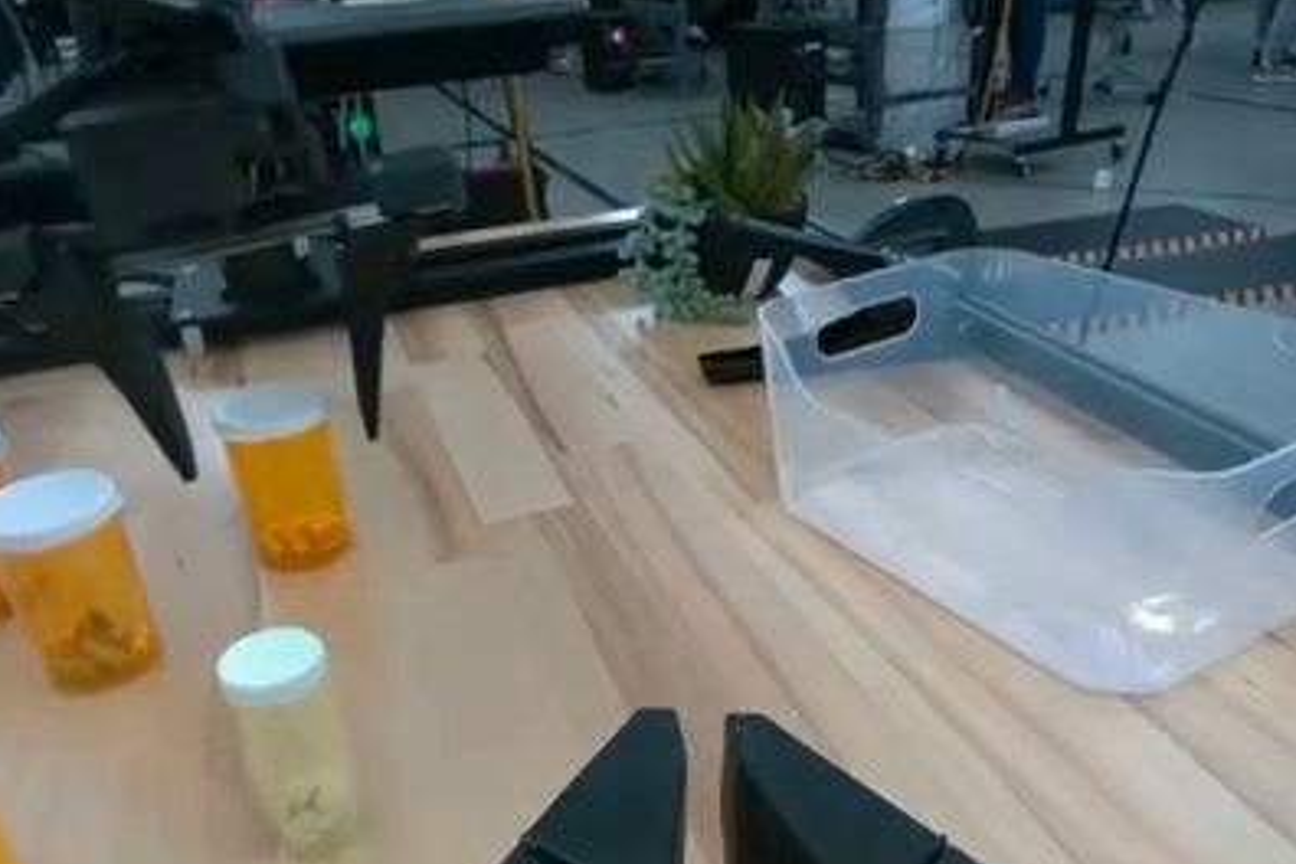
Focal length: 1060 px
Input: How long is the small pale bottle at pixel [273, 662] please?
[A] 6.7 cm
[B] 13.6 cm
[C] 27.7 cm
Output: A
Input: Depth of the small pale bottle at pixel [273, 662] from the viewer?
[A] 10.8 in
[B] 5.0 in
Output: A
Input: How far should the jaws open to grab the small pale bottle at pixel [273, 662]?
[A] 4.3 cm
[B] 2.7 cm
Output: B
